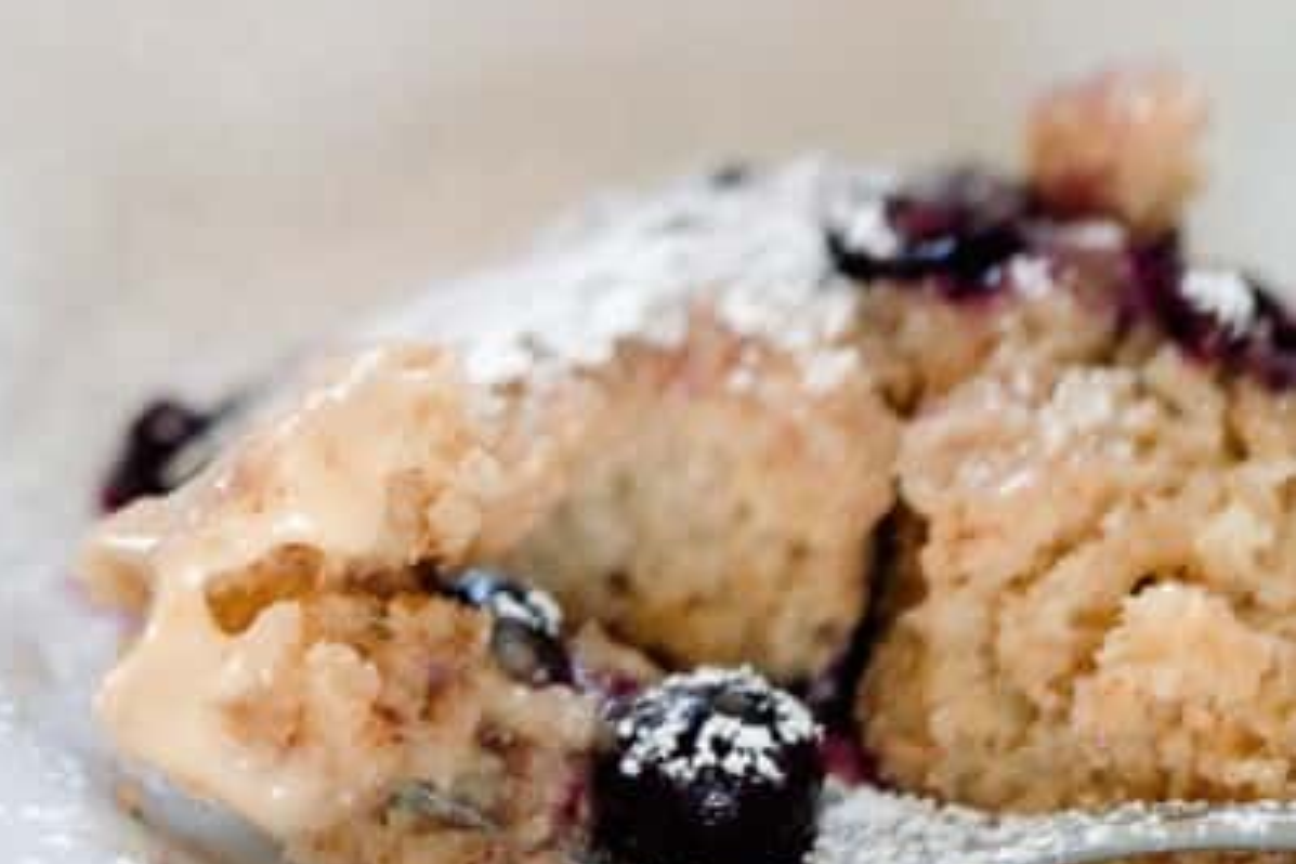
Tell me if the spot at pixel (x=742, y=803) is nearer to the camera than 60 centimeters. Answer: yep
Estimate depth: the blueberry at (x=712, y=781). Use centimeters. A rough figure will do. Digits only. Answer: 35
Checking: how far is the spot at pixel (x=1057, y=397) from my camera right now? Use centimeters. A rough figure will do. Digits only. Answer: 37
Could you estimate how far the spot at pixel (x=241, y=306) is from the camera? Use centimeters. A rough figure will do. Digits only. Answer: 43
Can you tell if the spot at pixel (x=670, y=638) is more than 20 centimeters away from the camera? Answer: yep
